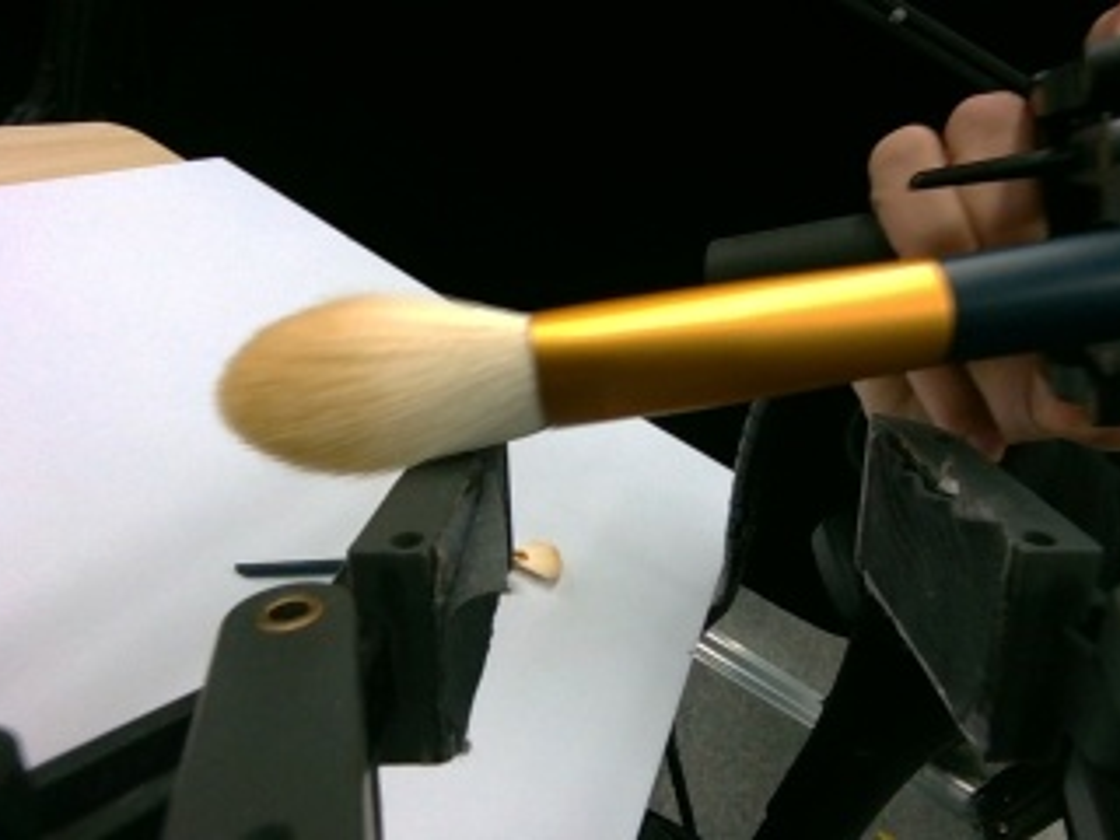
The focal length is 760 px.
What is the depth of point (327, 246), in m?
0.58
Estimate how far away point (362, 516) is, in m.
0.39
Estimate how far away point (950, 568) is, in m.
0.08
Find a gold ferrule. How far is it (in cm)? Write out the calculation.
Pixel: (726, 341)
Endpoints: (539, 369), (952, 313)
Size in the image = sqrt((952 - 539)**2 + (369 - 313)**2) = 417 px
Actual size ~ 4.7 cm
Distance from the camera = focal length * actual size / size in the image = 760 * 4.7 / 417 = 8.6 cm
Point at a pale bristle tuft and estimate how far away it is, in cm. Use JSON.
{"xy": [379, 383], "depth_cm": 8.6}
